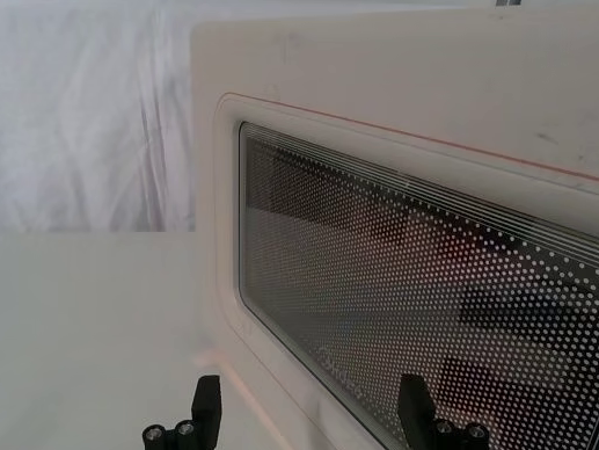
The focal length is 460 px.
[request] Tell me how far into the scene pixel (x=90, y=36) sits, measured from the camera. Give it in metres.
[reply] Roughly 0.591 metres
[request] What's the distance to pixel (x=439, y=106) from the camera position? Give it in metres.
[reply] Roughly 0.151 metres
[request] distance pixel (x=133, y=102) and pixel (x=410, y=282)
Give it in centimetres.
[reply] Roughly 55.3 centimetres
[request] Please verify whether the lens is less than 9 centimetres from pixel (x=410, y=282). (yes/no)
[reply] No
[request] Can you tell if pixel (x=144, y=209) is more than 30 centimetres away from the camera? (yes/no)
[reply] Yes
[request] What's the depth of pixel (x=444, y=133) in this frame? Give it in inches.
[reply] Roughly 6.0 inches
